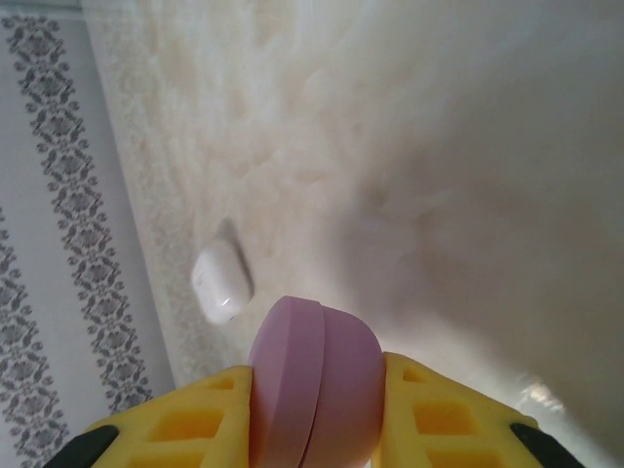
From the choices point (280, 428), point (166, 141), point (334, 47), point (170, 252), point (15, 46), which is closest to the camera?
point (280, 428)

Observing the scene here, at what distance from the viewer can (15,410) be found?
585 millimetres

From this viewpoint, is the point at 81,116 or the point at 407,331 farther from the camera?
the point at 81,116

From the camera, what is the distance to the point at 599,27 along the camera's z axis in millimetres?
61

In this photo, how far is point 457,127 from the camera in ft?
0.284

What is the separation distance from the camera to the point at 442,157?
9.2cm

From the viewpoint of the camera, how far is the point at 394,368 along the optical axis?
3.36 inches

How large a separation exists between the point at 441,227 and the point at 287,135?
0.078m

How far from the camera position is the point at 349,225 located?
129 mm

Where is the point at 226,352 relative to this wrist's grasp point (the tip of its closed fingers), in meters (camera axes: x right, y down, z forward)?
(-0.069, 0.056, 0.213)

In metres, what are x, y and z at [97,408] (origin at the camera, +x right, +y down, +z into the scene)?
(-0.365, 0.288, 0.644)

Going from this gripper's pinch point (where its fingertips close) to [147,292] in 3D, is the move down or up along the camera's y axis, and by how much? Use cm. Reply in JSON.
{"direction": "down", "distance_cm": 6.0}

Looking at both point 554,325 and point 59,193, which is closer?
point 554,325

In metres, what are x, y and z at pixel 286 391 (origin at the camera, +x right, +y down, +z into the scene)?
(-0.005, 0.029, 0.072)

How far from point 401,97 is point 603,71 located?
0.045 meters

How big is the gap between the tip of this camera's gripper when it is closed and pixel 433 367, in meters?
0.039

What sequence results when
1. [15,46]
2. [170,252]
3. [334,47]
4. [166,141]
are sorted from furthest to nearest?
[15,46], [170,252], [166,141], [334,47]

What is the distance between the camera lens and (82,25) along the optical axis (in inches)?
23.68

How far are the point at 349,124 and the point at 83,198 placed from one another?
2.068 ft

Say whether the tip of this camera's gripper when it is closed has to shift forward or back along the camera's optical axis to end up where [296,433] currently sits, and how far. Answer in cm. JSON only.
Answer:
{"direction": "back", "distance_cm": 2.2}

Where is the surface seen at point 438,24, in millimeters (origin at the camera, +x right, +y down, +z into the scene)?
(28, -47, 85)

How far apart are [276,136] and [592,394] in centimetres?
13.0

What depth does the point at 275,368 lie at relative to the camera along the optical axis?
0.250ft

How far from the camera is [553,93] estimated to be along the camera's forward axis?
69 mm

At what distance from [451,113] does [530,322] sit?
49mm

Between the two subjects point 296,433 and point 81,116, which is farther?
point 81,116

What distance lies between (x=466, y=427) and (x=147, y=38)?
32.7 centimetres
